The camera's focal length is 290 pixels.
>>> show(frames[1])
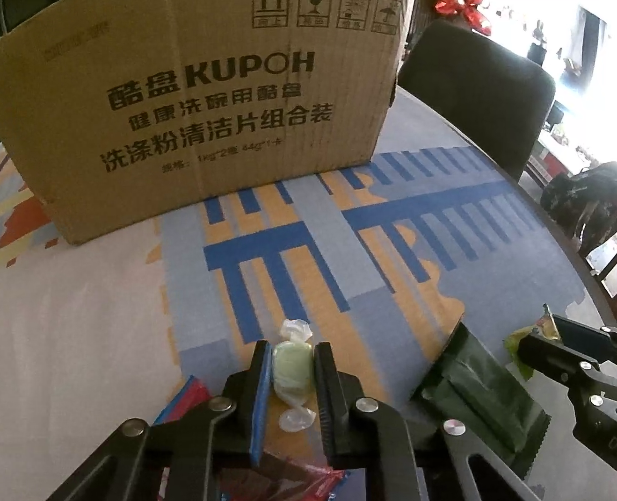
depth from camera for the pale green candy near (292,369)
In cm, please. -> Roughly 10.7 centimeters.
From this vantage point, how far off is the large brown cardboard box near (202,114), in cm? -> Roughly 12.7 centimeters.
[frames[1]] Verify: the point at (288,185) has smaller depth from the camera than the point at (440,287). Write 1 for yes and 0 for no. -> 0
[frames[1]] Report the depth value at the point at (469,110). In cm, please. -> Roughly 51.7 centimeters.
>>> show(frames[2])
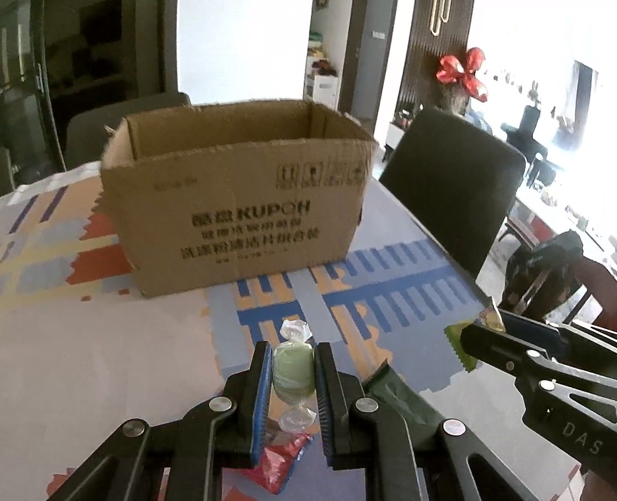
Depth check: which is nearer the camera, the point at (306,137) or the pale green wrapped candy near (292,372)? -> The pale green wrapped candy near (292,372).
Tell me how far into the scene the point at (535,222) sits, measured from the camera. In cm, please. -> Roughly 144.6 centimeters.
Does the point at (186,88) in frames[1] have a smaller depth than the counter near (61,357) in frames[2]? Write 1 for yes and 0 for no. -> 1
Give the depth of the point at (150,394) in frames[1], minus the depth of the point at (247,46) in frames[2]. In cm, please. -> -92.9 centimeters.
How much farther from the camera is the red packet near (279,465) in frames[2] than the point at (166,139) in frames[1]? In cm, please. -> 2.5 centimeters.
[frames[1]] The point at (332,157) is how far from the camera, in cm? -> Roughly 19.1 centimeters.
